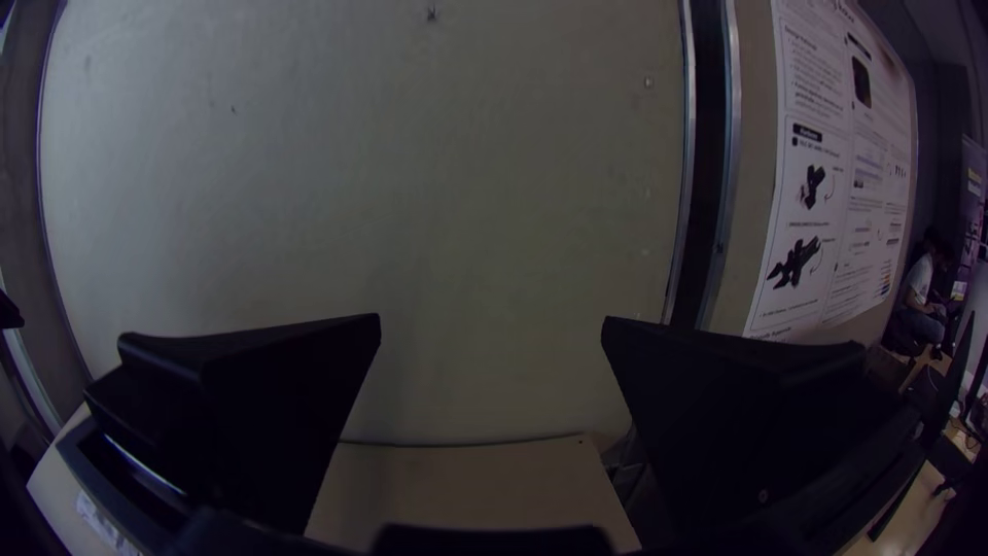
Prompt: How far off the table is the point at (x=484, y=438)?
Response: Measured up from the table, the point at (x=484, y=438) is at 0 millimeters.

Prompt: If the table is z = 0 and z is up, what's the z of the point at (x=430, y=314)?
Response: Measured up from the table, the point at (x=430, y=314) is at 257 millimeters.

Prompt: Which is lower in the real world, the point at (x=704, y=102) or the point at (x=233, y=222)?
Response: Of the point at (x=704, y=102) and the point at (x=233, y=222), the point at (x=233, y=222) is lower.

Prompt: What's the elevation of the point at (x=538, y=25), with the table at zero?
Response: The point at (x=538, y=25) is 655 millimeters above the table.

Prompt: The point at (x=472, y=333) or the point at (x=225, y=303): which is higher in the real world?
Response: Of the point at (x=472, y=333) and the point at (x=225, y=303), the point at (x=225, y=303) is higher.

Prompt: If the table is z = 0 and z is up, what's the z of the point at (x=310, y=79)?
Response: Relative to the table, the height of the point at (x=310, y=79) is 584 millimeters.

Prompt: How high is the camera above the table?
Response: The camera is 497 millimeters above the table.

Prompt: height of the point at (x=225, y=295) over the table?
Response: The point at (x=225, y=295) is 275 millimeters above the table.

